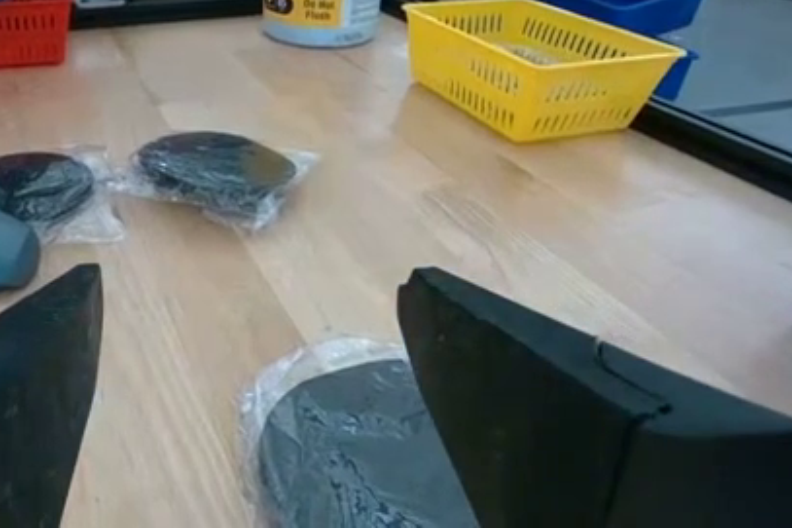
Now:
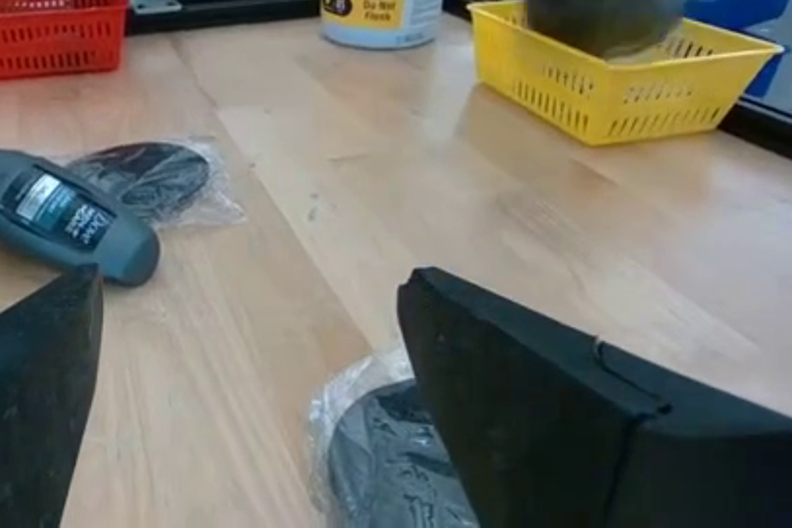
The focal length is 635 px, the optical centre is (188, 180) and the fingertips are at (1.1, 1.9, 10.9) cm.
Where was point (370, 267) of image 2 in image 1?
[304, 261]
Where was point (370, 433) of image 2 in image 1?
[299, 423]
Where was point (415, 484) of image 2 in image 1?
[342, 471]
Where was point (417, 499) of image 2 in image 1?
[343, 486]
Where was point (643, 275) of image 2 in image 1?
[559, 266]
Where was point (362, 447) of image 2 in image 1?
[292, 437]
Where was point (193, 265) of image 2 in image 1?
[130, 261]
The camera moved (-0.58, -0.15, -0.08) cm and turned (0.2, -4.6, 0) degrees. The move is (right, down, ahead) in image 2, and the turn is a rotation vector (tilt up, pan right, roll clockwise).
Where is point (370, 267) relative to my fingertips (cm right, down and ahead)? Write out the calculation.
In image 1: (304, 261)
Lens distortion: small, but the point shifts too little to triangulate reliably
Depth ~ 29.4 cm
Right of the camera = (x - centre x) * depth / focal length = (370 - 188) * 29.4 / 635 = 8.4 cm
Down from the camera = (y - centre y) * depth / focal length = (267 - 180) * 29.4 / 635 = 4.0 cm
Offset = (right, down, depth) - fingertips = (8.4, 4.0, 29.4) - (1.1, 1.9, 10.9) = (7.3, 2.1, 18.5) cm
Between the fingers? no
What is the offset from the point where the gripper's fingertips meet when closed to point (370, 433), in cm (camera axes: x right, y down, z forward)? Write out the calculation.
In image 1: (299, 423)
Lens distortion: small
With the camera's turn undone = (299, 423) rotated by (-0.2, 4.6, 0) degrees = (353, 430)
Disparity in x = 353 - 370 = -17 px
Pixels from centre = 353 - 188 = 165 px
Depth = (focal length * move right - pixels from centre * move ahead) / disparity = (635 * (-0.58) - 165 * (-0.08)) / (-17) = (-368.3 - (-13.2)) / (-17) = -355.1 / (-17) = 20.9 cm
Right of the camera = (x - centre x) * depth / focal length = (370 - 188) * 20.9 / 635 = 6.0 cm
Down from the camera = (y - centre y) * depth / focal length = (433 - 180) * 20.9 / 635 = 8.3 cm
Offset = (right, down, depth) - fingertips = (6.0, 8.3, 20.9) - (1.1, 1.9, 10.9) = (4.9, 6.4, 10.0) cm
Between the fingers? no
